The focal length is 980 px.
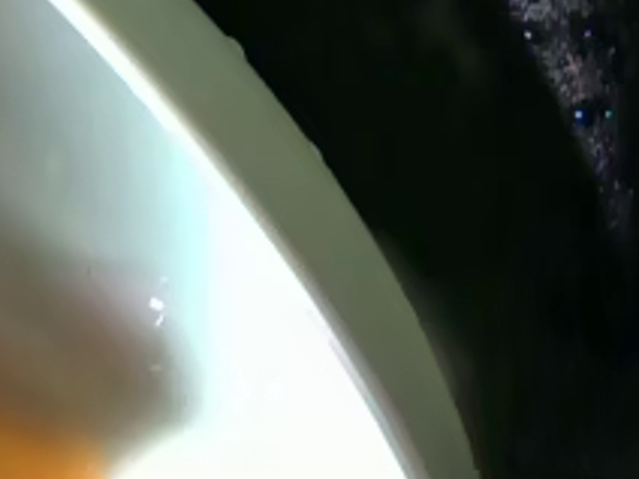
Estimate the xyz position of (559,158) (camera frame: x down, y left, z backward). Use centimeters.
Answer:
(-0.6, -1.9, -7.5)

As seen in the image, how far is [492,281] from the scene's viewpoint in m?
0.083

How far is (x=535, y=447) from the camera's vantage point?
90 mm

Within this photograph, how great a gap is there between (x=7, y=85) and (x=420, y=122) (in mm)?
41

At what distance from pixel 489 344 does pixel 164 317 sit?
0.034 m

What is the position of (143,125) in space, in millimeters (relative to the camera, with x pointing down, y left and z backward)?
(-10, 15, -91)

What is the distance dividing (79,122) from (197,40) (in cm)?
1.7

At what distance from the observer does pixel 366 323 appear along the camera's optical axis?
8.5 cm

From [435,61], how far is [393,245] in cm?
1.8

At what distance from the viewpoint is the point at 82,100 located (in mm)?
93

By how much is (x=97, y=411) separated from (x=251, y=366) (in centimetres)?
2.4

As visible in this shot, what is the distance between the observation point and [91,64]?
0.090 m

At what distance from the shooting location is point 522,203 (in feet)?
0.257

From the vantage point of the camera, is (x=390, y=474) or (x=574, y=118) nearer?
(x=574, y=118)

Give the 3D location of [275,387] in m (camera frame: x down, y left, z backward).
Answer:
(0.015, 0.004, -0.099)

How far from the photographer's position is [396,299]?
87 millimetres

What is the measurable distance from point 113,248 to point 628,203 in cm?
5.2

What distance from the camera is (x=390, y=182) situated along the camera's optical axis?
8.3 centimetres

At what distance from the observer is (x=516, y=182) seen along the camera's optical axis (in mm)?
78
